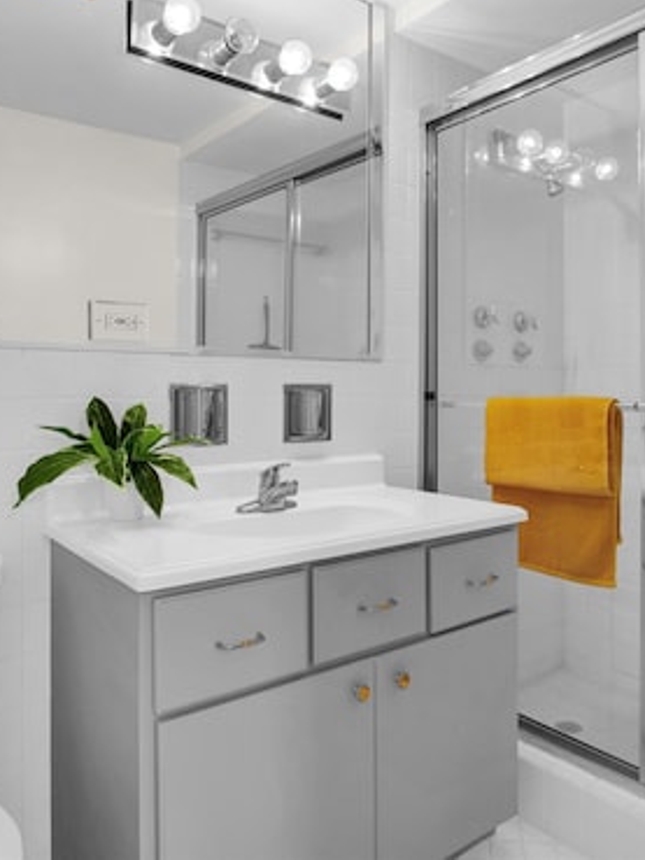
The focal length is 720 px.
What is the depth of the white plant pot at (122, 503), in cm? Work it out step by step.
Edge pixels: (104, 508), (148, 508)
Physical size ≈ 9.3 cm
Size in the image = 148 − 104 = 44 px
Distance = focal length × physical size ÷ size in the image = 720 × 9.3 ÷ 44 = 152.2 cm
